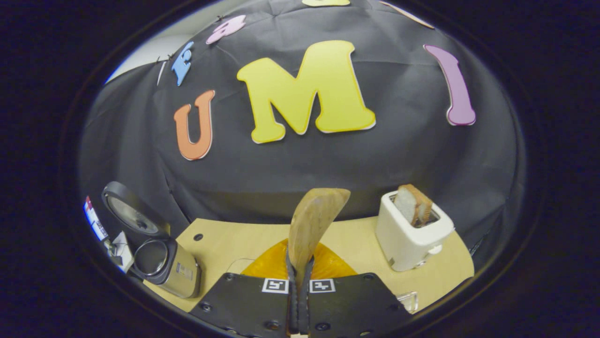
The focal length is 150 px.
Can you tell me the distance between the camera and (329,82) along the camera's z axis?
302mm

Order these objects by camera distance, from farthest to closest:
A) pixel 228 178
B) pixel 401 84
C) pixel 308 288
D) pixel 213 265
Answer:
pixel 228 178
pixel 213 265
pixel 401 84
pixel 308 288

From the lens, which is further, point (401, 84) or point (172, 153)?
point (172, 153)

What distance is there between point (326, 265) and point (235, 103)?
1.761 ft

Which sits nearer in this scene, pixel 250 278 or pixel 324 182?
pixel 250 278

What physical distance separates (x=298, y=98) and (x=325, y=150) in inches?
6.90

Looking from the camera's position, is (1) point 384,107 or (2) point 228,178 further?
(2) point 228,178

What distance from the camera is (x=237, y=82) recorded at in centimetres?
38.0

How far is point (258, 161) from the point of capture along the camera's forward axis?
1.578ft

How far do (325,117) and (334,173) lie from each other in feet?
0.57

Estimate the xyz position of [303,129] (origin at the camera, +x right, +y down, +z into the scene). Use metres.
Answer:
(0.019, -0.163, 0.387)

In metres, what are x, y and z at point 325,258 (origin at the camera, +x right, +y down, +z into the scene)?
(0.021, 0.062, 0.099)

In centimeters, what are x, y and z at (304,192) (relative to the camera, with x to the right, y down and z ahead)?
(2.4, 3.0, 47.5)

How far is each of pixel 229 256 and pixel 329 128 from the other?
553 mm

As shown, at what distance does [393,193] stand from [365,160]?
0.13m

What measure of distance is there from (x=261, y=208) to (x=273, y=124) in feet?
1.15

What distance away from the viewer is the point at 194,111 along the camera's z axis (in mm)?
480

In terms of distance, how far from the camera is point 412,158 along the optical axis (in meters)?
0.32

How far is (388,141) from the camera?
32.2 cm

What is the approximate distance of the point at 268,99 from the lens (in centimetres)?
37.6

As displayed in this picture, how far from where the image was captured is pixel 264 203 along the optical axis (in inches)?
21.97

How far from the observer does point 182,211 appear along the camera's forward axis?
2.745ft

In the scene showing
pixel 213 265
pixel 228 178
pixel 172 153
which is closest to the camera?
pixel 213 265
